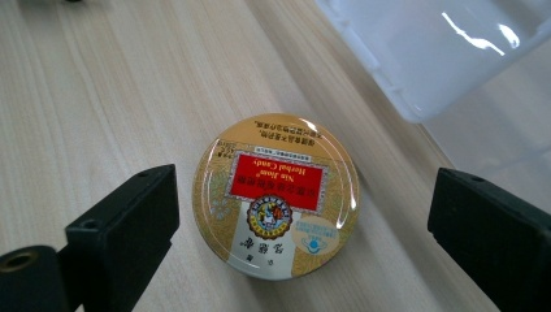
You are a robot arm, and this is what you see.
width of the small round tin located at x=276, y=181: 7 centimeters
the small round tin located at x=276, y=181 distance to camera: 12 centimeters
